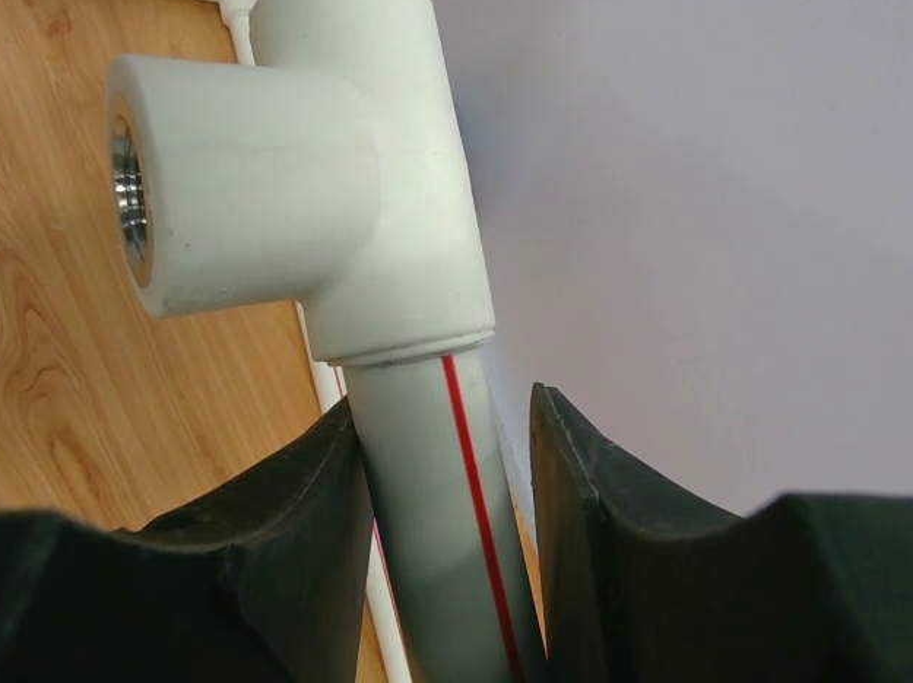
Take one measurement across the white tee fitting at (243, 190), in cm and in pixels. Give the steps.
Actual size ≈ 5.5 cm
Opposite edges: (122, 213), (462, 150)
Size in pixels = √((462 − 122)² + (213 − 150)²) = 346 px
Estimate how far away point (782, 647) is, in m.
0.037
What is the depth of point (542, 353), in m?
0.600
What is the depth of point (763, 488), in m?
0.494
